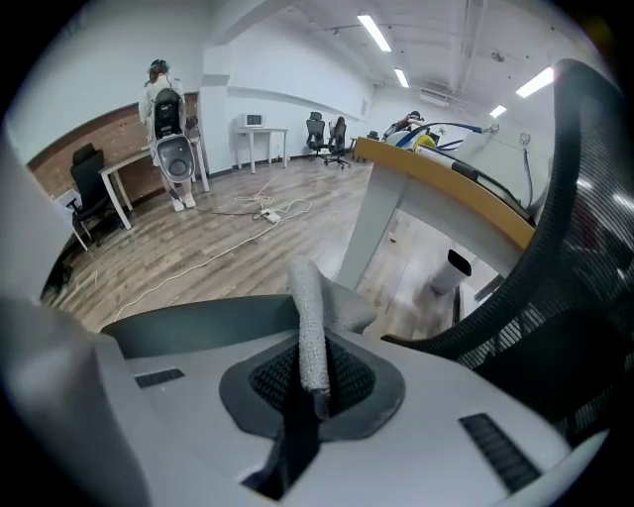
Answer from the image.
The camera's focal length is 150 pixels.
How far does point (429, 269) sit from the grey cloth seen at (309, 322) in m?
1.39 metres
For point (397, 167) and the grey cloth seen at (309, 322), whose distance to the camera is larger?
point (397, 167)
Where along the depth axis is point (277, 145), counting from the camera in m?
2.69 metres
If you stretched a string from point (390, 198) straight to point (397, 167), how long would it be in m?
0.04 metres
What margin of depth does point (318, 158) have over point (390, 198) in m?
3.52 metres
Which of point (205, 181) and point (429, 269) is at the front, depth-wise?
point (429, 269)
